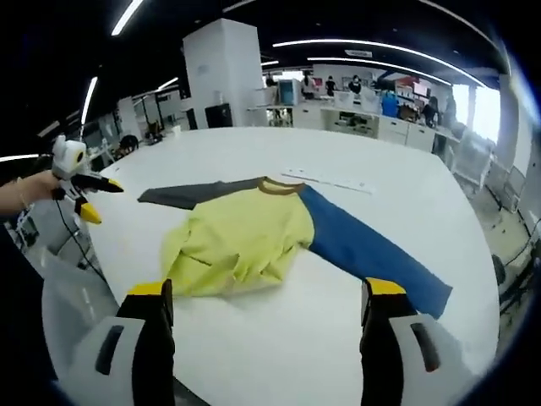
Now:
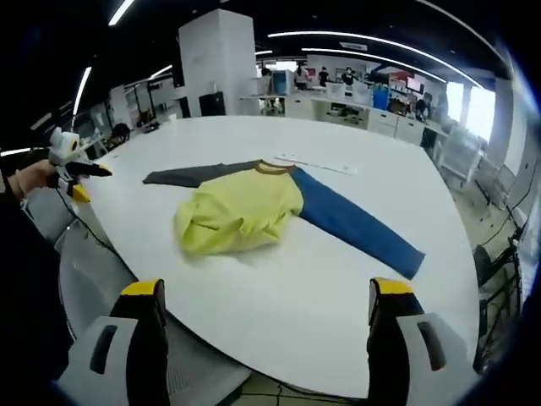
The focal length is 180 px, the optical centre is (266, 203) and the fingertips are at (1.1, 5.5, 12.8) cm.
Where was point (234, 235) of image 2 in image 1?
[228, 276]
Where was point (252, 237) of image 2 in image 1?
[249, 280]
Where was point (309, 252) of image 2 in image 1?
[320, 297]
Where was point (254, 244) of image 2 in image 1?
[251, 287]
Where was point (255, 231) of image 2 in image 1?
[252, 273]
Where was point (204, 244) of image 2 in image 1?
[195, 283]
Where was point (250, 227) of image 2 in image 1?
[246, 268]
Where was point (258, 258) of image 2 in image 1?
[257, 302]
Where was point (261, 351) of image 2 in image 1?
out of view
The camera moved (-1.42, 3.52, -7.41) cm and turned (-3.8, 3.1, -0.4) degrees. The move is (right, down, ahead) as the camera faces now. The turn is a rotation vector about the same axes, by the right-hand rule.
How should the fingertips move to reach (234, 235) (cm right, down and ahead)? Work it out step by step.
Same point in image 1: (228, 276)
Lens distortion: too large to triangulate
Depth by eye ≈ 35.2 cm
Right of the camera ≈ -6.4 cm
Down from the camera ≈ 6.4 cm
From the fingertips = (right, down, depth) − fingertips = (-6.4, 6.4, 35.2) − (1.1, 5.5, 12.8) = (-7.5, 0.9, 22.4) cm
Between the fingers? no
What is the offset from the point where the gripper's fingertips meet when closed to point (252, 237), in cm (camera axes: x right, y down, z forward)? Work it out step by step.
Same point in image 1: (249, 280)
Lens distortion: too large to triangulate
Depth by eye ≈ 33.0 cm
Right of the camera = (x − centre x) × depth ÷ focal length = (252 − 266) × 33.0 ÷ 180 = -2.6 cm
Down from the camera = (y − centre y) × depth ÷ focal length = (237 − 203) × 33.0 ÷ 180 = 6.2 cm
From the fingertips = (right, down, depth) − fingertips = (-2.6, 6.2, 33.0) − (1.1, 5.5, 12.8) = (-3.7, 0.7, 20.2) cm
Between the fingers? no
